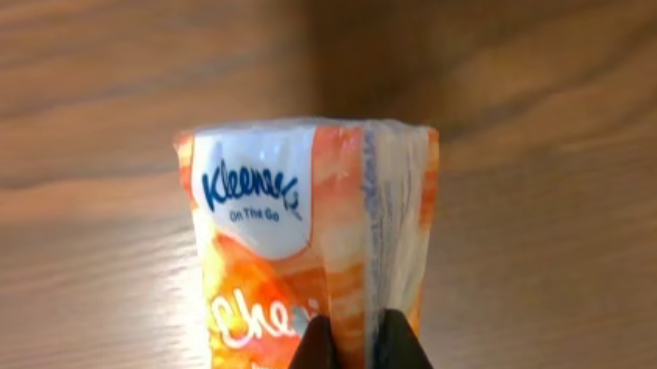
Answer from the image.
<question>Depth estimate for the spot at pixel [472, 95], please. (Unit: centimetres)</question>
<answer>17.6</answer>
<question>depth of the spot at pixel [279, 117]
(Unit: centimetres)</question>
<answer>18.0</answer>
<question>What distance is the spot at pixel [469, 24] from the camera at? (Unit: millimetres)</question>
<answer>170</answer>
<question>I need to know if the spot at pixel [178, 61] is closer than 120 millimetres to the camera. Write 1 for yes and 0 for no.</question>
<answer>0</answer>
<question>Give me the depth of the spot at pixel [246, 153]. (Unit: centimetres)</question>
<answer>10.2</answer>
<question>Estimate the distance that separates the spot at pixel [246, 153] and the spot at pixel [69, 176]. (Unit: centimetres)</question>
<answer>11.6</answer>
